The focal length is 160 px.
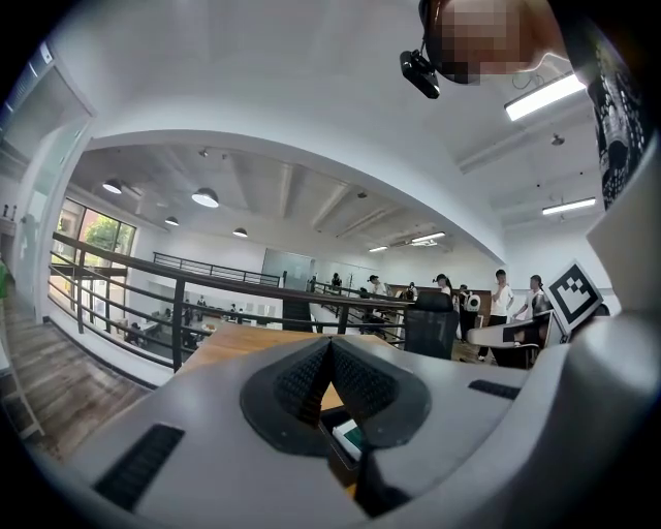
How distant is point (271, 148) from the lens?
1106 millimetres

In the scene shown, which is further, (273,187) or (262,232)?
(262,232)

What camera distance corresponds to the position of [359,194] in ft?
9.34

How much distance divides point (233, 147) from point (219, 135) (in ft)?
0.55

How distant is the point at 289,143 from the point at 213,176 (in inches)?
165.01

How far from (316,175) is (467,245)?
489.4 cm

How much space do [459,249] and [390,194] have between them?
4334 mm

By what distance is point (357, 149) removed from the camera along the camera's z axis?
1325 millimetres

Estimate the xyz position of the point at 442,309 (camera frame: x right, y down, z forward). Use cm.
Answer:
(96.6, 40.1, 112.2)

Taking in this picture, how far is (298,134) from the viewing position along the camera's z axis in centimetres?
112.2

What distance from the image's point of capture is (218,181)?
12.583 feet

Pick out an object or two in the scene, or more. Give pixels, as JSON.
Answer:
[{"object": "packet", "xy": [349, 439]}]

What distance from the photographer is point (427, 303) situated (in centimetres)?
118.9

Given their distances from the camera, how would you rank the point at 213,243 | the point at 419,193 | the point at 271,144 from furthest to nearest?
the point at 213,243
the point at 419,193
the point at 271,144

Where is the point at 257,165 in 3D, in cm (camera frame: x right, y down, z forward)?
(-174.8, -238.8, 331.0)

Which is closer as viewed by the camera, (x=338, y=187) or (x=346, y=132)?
(x=346, y=132)

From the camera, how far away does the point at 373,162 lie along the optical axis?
1.36m

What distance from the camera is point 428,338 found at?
1082 mm
